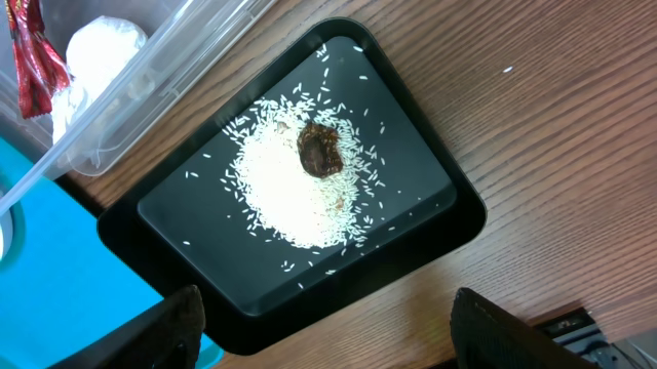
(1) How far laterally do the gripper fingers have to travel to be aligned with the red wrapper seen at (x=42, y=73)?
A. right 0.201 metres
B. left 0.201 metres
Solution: B
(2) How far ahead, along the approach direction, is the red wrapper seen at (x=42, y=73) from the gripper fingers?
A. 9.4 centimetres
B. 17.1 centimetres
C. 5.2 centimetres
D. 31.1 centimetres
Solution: B
